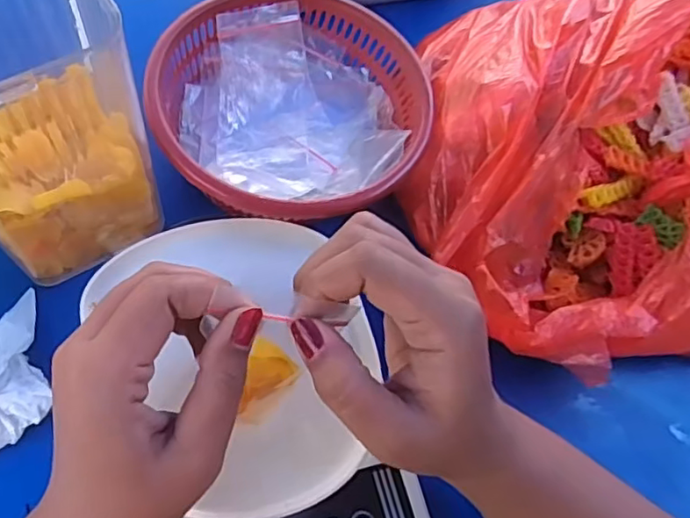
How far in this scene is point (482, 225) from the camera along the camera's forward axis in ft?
1.17

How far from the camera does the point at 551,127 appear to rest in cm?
37.2

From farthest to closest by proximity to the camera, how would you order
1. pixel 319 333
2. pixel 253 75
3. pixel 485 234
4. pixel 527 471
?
pixel 253 75
pixel 485 234
pixel 527 471
pixel 319 333

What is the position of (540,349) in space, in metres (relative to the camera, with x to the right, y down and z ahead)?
(0.095, 0.045, 0.327)

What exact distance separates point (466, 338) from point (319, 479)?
11.7 cm

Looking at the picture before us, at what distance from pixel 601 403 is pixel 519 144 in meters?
0.17

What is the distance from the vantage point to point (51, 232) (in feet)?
0.97

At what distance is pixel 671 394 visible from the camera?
1.344 ft

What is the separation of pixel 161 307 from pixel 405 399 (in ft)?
0.34

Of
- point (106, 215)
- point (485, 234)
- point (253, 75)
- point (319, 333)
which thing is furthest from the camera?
point (253, 75)

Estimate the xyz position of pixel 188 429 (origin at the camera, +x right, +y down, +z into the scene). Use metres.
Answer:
(-0.060, 0.064, 0.213)

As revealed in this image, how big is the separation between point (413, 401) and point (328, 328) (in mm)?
44

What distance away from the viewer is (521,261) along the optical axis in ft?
1.18

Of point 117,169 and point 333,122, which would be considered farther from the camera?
point 333,122

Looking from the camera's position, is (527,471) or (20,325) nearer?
(527,471)

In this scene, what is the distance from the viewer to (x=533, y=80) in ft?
1.21

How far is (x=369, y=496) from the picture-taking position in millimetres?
320

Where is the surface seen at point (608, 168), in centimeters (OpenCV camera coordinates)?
(15.4, -5.7, 38.8)

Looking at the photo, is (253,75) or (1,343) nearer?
(1,343)

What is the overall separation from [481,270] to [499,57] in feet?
0.46

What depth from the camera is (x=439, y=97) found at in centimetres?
38.7

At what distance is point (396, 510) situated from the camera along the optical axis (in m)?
0.32

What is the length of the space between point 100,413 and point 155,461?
0.03m
